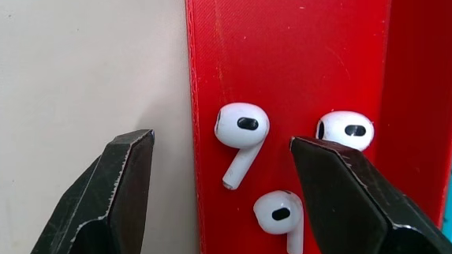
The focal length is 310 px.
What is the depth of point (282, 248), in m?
0.12
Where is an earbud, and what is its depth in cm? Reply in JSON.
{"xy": [242, 124], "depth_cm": 10.0}
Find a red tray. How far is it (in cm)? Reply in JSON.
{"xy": [289, 11], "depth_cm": 10.8}
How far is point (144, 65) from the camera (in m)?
0.11
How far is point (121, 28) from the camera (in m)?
0.10
